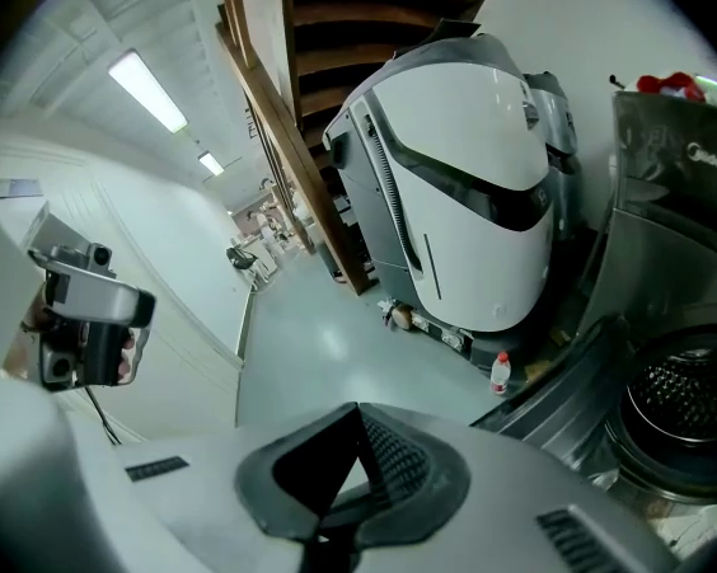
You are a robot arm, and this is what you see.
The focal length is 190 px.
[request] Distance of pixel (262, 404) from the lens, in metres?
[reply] Roughly 1.023 m
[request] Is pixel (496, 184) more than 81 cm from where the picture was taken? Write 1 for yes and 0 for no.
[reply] 0
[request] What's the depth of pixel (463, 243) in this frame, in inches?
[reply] Roughly 18.2 in
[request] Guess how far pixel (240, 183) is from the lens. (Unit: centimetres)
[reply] Roughly 335.4 cm
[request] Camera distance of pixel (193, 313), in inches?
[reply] Roughly 48.9 in
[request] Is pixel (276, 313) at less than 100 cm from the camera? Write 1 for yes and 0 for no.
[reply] 0
